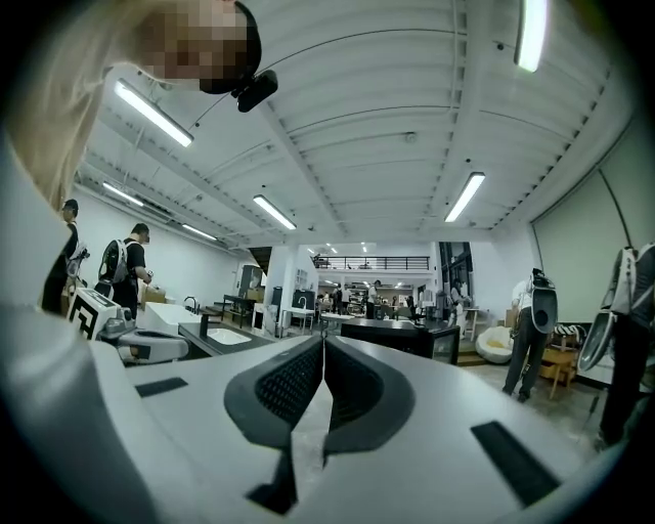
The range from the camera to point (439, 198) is 7.2 ft.
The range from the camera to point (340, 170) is 6.9 ft.
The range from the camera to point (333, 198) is 9.2 ft.
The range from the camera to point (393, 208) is 9.5 ft.
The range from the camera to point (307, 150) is 5.9 ft.
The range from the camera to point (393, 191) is 7.9 ft.
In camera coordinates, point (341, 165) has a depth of 6.6 ft.
